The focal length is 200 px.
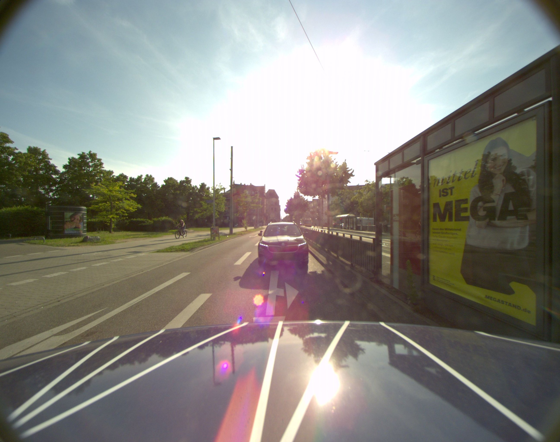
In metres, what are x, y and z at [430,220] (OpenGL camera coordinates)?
(1.99, 0.03, -2.61)

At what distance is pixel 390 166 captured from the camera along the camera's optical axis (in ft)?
11.9

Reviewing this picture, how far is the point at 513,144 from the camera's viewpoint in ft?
5.59

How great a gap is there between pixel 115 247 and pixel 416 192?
589 inches

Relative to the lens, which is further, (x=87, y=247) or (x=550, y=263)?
(x=87, y=247)

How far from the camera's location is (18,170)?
87.4ft

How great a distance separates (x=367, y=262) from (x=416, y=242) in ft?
5.40

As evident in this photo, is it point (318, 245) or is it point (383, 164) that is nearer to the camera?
point (383, 164)

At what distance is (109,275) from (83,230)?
50.1ft

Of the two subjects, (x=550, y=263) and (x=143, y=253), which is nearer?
(x=550, y=263)

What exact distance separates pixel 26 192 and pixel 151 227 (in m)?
16.7

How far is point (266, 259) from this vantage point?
20.2ft

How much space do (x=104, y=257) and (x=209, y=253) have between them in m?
4.56

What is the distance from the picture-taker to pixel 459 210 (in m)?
2.22

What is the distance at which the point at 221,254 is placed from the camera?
33.8 feet

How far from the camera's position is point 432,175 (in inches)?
102

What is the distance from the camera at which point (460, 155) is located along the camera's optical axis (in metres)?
2.17

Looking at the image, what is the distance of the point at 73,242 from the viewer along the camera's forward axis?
14.0m

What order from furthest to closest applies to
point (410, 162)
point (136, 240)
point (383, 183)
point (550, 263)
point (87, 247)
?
point (136, 240)
point (87, 247)
point (383, 183)
point (410, 162)
point (550, 263)

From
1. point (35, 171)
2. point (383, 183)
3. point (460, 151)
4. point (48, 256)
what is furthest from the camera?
point (35, 171)

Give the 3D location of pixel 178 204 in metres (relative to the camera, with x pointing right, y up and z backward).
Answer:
(-24.13, 4.39, -46.44)

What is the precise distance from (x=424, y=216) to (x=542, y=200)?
1.25m

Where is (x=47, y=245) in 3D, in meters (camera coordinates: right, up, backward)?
(-14.39, -1.40, -12.13)
